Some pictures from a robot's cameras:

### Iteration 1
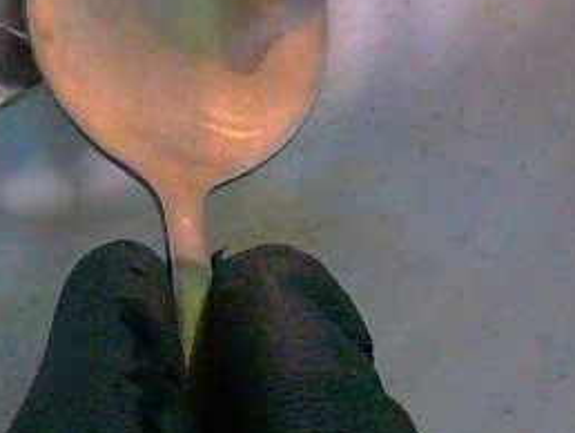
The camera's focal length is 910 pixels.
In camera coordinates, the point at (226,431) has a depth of 7.3 centimeters.

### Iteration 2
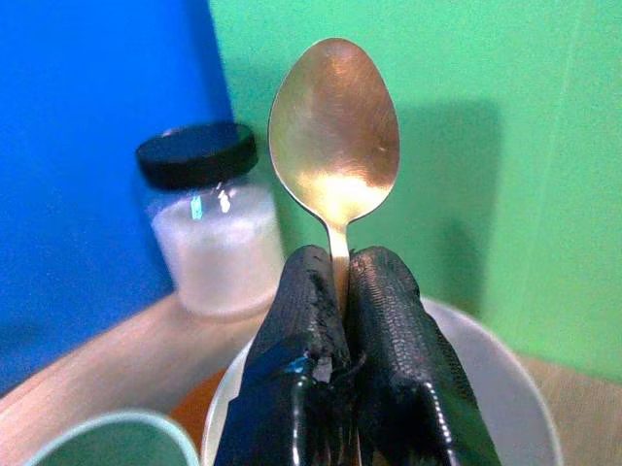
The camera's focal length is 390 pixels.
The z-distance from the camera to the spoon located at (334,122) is 11.6 centimeters.
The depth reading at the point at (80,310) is 34.2 centimeters.
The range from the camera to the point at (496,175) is 22.8 centimeters.
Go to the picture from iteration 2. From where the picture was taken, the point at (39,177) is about 29.8 centimeters away.
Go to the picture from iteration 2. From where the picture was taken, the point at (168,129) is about 35.7 centimeters away.
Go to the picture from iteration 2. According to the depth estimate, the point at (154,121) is 34.6 centimeters from the camera.
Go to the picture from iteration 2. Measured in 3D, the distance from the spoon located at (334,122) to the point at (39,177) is 28.1 centimeters.
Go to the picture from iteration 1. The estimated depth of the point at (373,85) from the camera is 13.0 centimeters.
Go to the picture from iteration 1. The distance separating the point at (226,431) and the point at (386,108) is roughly 6.7 centimeters.
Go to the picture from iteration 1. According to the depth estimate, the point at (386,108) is 12.9 centimeters from the camera.
